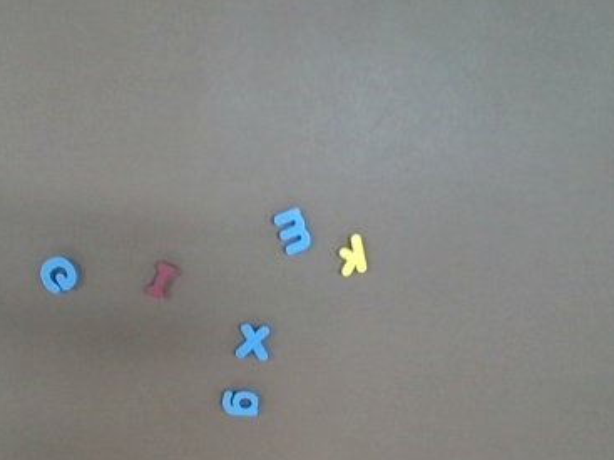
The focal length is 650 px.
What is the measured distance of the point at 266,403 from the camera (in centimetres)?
58.1

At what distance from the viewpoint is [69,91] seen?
1.768 ft

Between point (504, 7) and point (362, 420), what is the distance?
1.215ft

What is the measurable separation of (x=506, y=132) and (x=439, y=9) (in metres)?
0.115

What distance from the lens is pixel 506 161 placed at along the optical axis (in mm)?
573

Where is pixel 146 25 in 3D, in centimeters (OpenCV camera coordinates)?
(-13.3, -16.7, 53.8)

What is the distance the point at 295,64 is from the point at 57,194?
0.230 metres

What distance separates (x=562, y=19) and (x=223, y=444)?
1.521 feet

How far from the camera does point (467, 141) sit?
0.569 m

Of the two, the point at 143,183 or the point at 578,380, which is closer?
the point at 143,183

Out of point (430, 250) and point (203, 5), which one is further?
point (430, 250)

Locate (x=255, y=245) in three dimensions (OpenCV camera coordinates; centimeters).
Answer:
(-4.6, 1.4, 56.4)

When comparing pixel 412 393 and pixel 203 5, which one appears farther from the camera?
pixel 412 393

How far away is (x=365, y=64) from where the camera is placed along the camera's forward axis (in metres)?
0.555

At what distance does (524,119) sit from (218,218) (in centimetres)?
26.9

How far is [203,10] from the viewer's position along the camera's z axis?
541 mm

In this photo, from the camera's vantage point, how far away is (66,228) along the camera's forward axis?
55.0 cm

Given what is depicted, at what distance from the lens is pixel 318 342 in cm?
57.8

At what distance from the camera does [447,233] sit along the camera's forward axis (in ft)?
1.889

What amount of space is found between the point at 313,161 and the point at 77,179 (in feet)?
0.665

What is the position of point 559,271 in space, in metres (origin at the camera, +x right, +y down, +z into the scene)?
(0.218, 0.038, 0.587)
